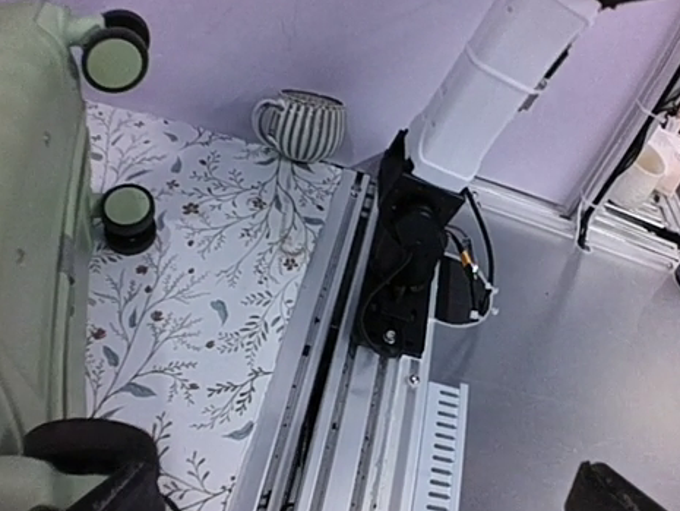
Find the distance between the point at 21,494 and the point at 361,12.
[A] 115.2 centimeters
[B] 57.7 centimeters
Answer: [B] 57.7 centimeters
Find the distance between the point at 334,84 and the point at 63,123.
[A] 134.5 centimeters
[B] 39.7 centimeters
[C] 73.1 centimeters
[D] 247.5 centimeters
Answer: [B] 39.7 centimeters
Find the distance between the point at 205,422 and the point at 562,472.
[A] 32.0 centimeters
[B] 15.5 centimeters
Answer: [A] 32.0 centimeters
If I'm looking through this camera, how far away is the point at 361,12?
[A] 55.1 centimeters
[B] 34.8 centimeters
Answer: [A] 55.1 centimeters
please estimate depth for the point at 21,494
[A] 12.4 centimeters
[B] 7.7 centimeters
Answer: [A] 12.4 centimeters
